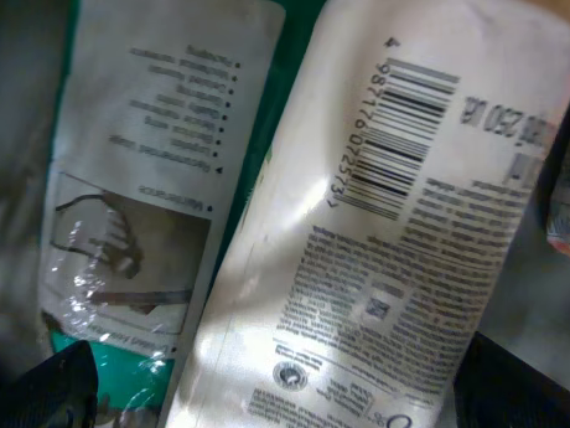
Is this statement true or false: the green-and-white plastic packet at (171, 55) is not to the right of the barcode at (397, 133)? Return JSON.
=> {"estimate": "true"}
Which is nearer the left edge of the frame, the green-and-white plastic packet at (171, 55) or the barcode? Return JSON.
=> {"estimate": "the green-and-white plastic packet"}
Judging sizes from this photo as if everything were the same distance away, would you overestimate or underestimate the size of the barcode relative to the green-and-white plastic packet at (171, 55)? Return JSON.
=> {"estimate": "overestimate"}
